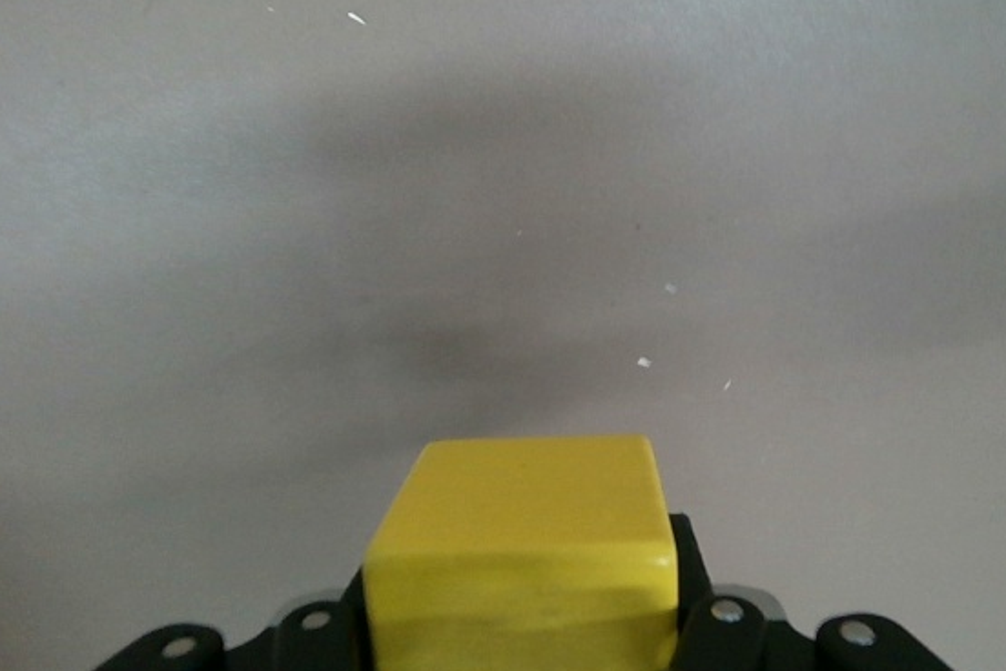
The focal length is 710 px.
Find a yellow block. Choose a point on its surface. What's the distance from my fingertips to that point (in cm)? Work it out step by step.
Where the fingertips would meet: at (539, 547), depth: about 16.4 cm
Yellow block: at (522, 566), depth: about 11.0 cm
Forward = object depth - fingertip depth = 11.0 - 16.4 = -5.4 cm
Right of the fingertips: about 0.1 cm
Down from the fingertips: about -1.7 cm
Straight-line distance = sqrt(forward^2 + right^2 + down^2) = sqrt((-5.4)^2 + 0.1^2 + (-1.7)^2) = 5.7 cm
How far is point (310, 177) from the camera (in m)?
0.277
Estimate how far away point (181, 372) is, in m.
0.305
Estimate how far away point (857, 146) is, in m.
0.265
